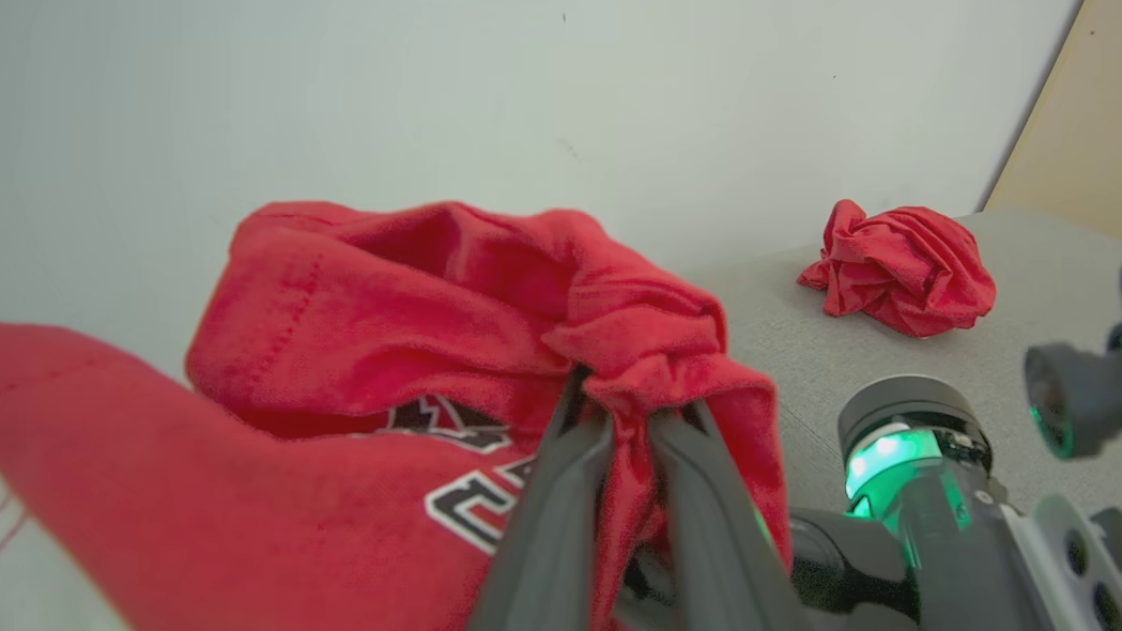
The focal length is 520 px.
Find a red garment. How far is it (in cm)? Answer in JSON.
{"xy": [900, 272], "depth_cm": 52.3}
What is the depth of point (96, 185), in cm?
48.9
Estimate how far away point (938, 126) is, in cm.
121.8
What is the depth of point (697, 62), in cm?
78.9
